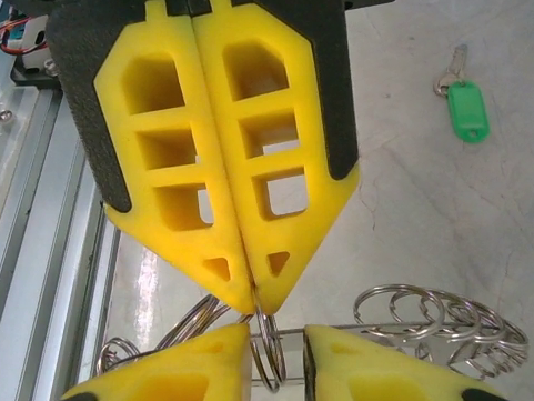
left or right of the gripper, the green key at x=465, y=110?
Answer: Right.
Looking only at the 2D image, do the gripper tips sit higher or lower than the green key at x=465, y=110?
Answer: Lower.
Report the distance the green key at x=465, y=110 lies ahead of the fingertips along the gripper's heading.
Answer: 213 mm.
